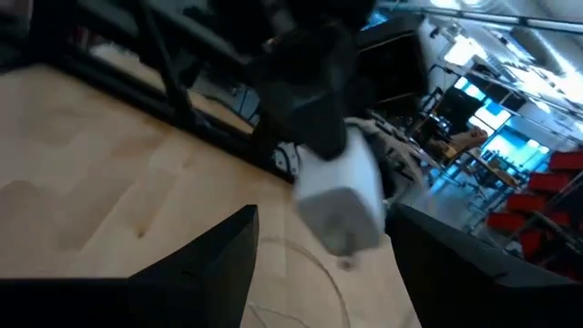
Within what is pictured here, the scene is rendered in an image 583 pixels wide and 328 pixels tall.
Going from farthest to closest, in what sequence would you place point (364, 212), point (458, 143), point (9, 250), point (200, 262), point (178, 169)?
point (458, 143) → point (178, 169) → point (9, 250) → point (364, 212) → point (200, 262)

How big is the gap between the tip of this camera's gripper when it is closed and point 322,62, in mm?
86

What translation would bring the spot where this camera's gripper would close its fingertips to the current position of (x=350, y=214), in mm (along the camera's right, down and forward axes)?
(11, 1, 6)

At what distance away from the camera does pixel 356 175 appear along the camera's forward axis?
115 mm

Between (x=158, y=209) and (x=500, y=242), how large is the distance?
14.372 feet

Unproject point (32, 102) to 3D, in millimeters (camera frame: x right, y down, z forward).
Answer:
(-327, -78, 364)

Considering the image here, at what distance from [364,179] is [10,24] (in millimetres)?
573

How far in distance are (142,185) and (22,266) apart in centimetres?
14.5

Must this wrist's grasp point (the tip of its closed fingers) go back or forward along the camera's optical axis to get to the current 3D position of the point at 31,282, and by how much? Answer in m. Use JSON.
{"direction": "back", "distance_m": 0.074}

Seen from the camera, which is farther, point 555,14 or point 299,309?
point 555,14

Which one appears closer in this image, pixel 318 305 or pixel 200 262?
pixel 200 262

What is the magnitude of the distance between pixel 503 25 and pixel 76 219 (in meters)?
5.946

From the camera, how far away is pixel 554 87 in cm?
472.5

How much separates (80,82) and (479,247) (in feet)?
1.813

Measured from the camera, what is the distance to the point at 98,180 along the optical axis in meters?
0.328

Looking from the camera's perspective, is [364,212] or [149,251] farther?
[149,251]

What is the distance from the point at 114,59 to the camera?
545mm

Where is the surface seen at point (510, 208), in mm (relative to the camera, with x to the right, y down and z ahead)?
(2713, 541, 3673)

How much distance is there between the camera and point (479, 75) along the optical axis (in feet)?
16.562

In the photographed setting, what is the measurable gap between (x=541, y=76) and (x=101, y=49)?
623.3 cm

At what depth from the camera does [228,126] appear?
0.555m

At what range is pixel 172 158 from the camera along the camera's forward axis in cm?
43.2

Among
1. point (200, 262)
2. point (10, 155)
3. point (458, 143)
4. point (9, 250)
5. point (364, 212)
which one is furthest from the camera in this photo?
point (458, 143)

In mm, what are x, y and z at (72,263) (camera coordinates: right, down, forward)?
(-188, 84, 248)

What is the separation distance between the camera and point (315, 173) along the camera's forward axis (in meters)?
0.122

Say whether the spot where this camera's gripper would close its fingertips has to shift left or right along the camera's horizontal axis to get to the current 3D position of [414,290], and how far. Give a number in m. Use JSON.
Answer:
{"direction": "right", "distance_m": 0.024}

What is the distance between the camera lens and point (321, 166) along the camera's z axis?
0.124 metres
